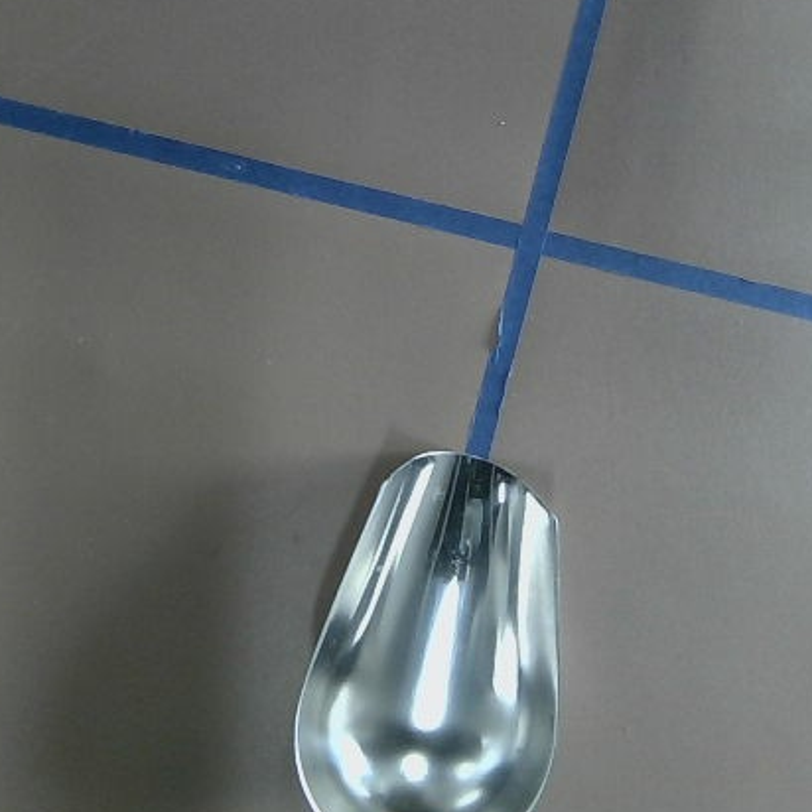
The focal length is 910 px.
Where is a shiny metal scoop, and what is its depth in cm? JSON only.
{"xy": [426, 710], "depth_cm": 34.3}
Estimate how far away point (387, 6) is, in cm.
34.9
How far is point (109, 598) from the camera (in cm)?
36.4
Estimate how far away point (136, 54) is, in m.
0.348
